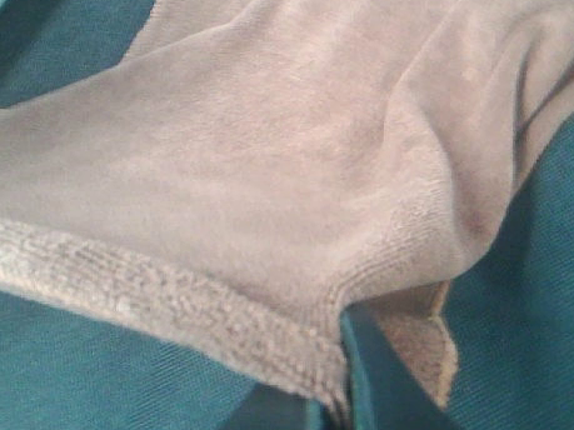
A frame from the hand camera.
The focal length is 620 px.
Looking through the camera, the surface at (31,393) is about 29.8 centimeters away.
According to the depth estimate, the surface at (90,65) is 35.5 centimeters from the camera.
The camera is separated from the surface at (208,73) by 30.6 centimeters.
